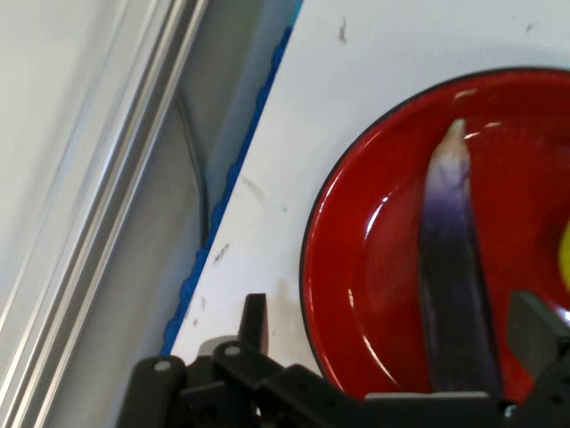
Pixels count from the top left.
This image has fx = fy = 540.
From the lens, pixel column 468, row 259 is about 315 mm away.
The distance between the lens and pixel column 111, row 221 is 446 mm.
Comparing pixel column 125, row 272 and pixel column 237, row 242, the more distant object is pixel column 125, row 272.
Pixel column 543, row 265 lies at roughly 326 mm from the camera.
The estimated depth of pixel column 436, row 249 from the camera is 322 mm.
The camera sees pixel column 308, row 285 at a depth of 348 mm.
Measured in 3D, the distance from pixel column 237, row 242 to pixel column 308, row 285 is 73 mm.
